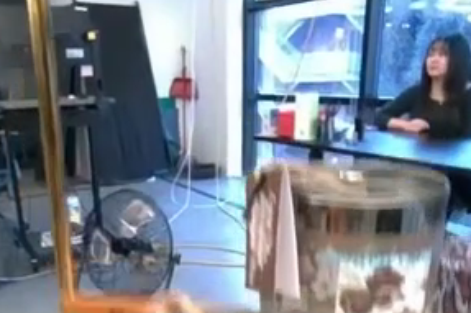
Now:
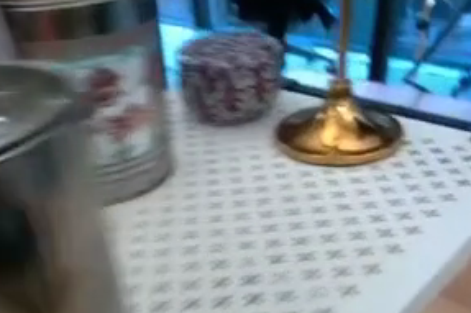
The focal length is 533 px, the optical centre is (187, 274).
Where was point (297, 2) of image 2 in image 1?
[463, 193]
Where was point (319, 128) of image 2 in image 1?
out of view
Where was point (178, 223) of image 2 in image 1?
out of view
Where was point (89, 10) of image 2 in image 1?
[387, 210]
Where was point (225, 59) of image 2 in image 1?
out of view
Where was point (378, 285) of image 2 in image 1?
out of view
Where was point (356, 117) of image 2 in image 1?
out of view
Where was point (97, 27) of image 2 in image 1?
[392, 227]
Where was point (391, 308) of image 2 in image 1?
out of view
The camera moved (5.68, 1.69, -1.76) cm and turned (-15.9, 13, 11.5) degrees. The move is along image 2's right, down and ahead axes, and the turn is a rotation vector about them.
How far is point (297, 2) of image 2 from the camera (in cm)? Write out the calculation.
In image 1: (463, 193)
Lens distortion: small
With the camera's turn undone = (463, 193) rotated by (15.9, -13, -11.5) degrees = (306, 1)
Shift in x = 306 - 297 = 9 px, too small to triangulate
Estimated depth ~ 244.0 cm
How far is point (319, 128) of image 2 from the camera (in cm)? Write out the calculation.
In image 1: out of view, so can't triangulate
Estimated depth ~ 27.6 cm
